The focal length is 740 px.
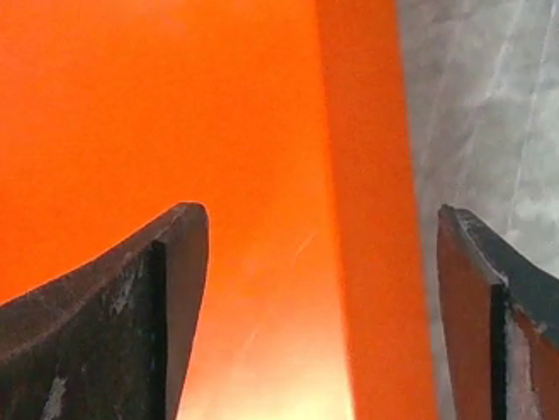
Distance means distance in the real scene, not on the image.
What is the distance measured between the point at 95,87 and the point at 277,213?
0.233 feet

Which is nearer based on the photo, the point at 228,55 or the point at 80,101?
the point at 228,55

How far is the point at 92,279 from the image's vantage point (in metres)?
0.108

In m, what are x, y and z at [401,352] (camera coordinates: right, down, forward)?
(0.038, 0.043, 0.228)

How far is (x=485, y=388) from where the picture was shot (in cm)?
10.0

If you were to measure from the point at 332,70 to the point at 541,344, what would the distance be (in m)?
0.130

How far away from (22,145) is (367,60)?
114mm

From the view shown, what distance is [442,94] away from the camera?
0.243 m

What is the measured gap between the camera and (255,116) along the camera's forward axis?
7.93 inches

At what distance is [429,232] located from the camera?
25.1cm

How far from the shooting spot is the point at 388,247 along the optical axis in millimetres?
226

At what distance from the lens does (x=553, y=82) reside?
22.5cm

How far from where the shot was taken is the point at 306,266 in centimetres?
20.1

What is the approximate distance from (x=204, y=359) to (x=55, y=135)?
0.084 m

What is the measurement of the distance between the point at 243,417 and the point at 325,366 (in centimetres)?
3.2

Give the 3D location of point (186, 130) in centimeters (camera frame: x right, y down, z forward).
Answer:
(-2.6, -2.3, 21.3)

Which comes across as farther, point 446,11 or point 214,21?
point 446,11

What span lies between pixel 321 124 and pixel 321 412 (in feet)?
0.254

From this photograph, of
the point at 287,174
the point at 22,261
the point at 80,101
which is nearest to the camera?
the point at 287,174

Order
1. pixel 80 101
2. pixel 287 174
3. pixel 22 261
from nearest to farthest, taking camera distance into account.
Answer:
pixel 287 174, pixel 80 101, pixel 22 261

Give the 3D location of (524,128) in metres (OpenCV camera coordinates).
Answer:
(0.080, -0.026, 0.232)

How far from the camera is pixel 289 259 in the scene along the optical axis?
0.203m
